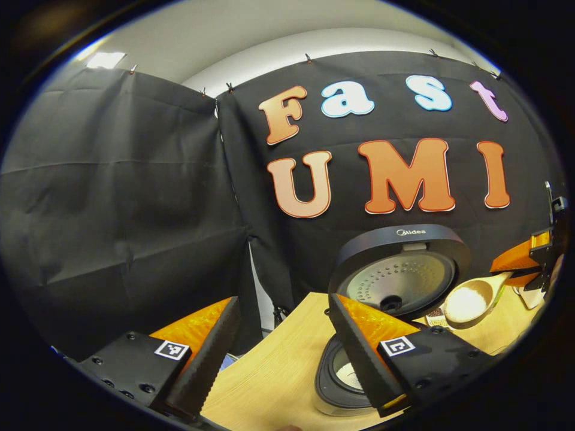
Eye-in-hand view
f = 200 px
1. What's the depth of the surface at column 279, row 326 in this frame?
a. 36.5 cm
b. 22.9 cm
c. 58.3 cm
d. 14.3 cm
c
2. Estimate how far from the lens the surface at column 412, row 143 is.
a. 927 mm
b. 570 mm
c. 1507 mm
b
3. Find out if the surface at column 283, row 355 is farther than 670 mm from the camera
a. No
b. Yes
a
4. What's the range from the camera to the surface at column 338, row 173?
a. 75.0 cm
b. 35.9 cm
a
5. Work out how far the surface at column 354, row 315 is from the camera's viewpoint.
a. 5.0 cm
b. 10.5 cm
b
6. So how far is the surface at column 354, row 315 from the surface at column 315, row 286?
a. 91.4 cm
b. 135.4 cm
a
